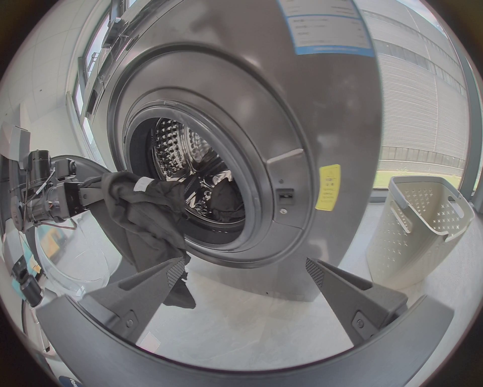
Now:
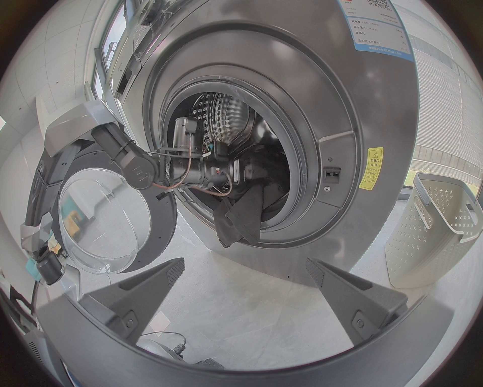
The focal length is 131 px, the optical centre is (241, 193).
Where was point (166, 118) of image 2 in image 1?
[126, 141]
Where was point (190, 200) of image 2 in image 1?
hidden
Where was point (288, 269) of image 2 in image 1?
[264, 285]
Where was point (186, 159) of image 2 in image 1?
moved
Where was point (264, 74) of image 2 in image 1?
[204, 97]
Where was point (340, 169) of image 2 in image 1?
[293, 191]
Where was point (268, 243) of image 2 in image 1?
[238, 262]
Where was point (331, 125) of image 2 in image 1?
[277, 145]
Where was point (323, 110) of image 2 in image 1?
[266, 130]
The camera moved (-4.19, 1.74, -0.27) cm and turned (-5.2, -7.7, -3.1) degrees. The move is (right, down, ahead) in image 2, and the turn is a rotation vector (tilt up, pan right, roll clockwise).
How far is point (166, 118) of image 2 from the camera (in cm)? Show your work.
Same point in image 1: (126, 141)
Lens distortion: too large to triangulate
Depth by eye ≈ 21.2 cm
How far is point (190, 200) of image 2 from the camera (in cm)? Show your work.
Same point in image 1: hidden, so can't triangulate
Depth by eye ≈ 38.8 cm
